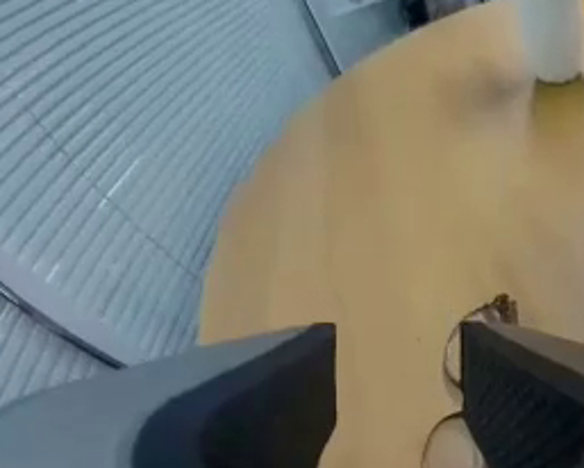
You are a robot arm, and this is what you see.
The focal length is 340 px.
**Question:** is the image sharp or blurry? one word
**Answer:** Blurry

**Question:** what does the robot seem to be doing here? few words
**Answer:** Reaching for the glasses

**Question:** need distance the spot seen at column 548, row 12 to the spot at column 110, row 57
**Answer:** 62 centimetres

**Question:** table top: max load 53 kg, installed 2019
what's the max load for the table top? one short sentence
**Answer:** The table top's max load is 53 kg.

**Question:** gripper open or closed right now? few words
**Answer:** Open, jaws apart

